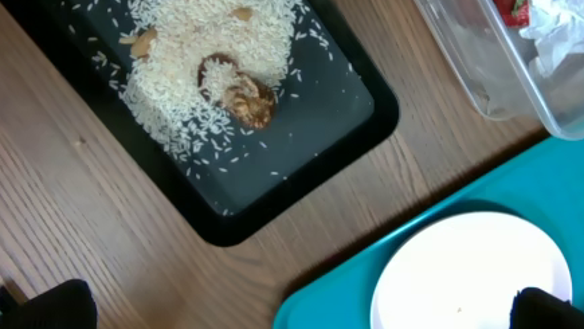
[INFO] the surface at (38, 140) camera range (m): 0.36
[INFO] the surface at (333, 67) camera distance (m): 0.35
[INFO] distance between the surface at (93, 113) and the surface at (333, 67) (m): 0.20
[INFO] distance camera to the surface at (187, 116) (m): 0.36
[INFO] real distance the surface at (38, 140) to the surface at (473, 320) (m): 0.42
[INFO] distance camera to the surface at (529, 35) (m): 0.33
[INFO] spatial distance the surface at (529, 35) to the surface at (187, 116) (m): 0.28
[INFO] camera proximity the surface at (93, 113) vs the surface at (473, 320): surface at (93, 113)
